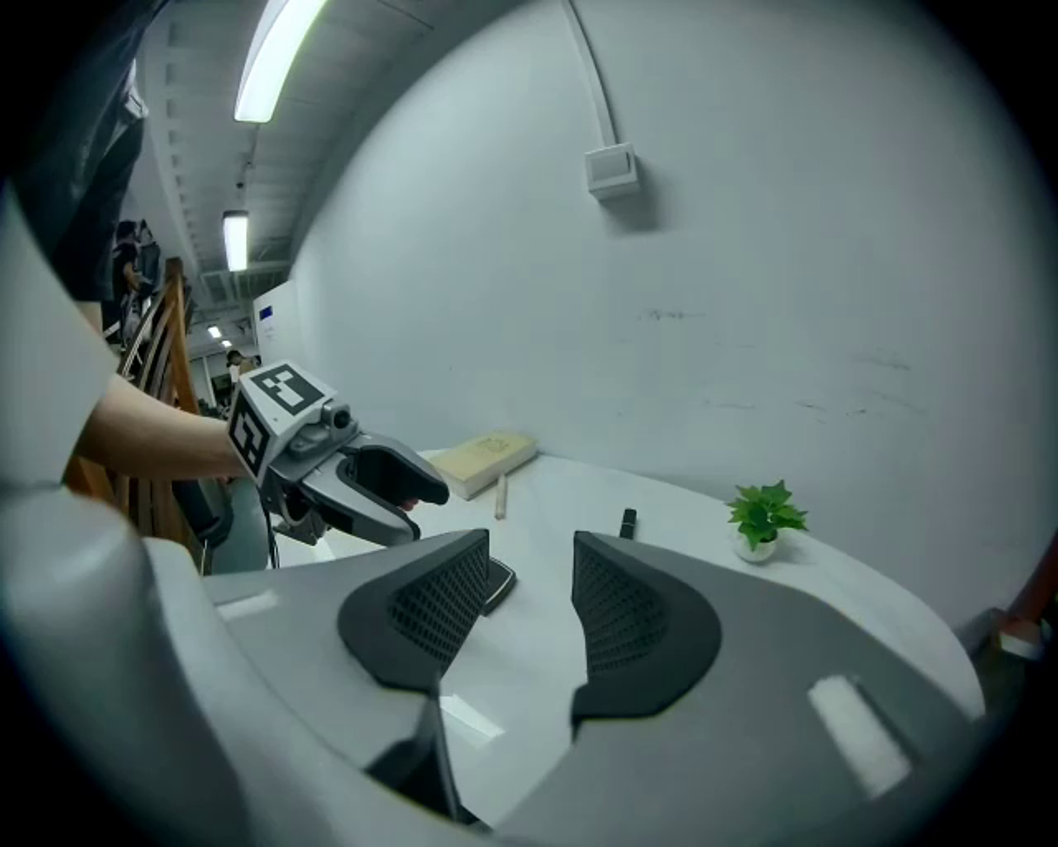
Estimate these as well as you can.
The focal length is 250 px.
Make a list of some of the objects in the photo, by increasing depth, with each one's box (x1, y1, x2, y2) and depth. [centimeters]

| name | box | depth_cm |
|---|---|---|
| small black object | [481, 557, 517, 615] | 27.3 |
| small black object | [620, 510, 636, 539] | 35.0 |
| beige book | [431, 432, 537, 500] | 48.8 |

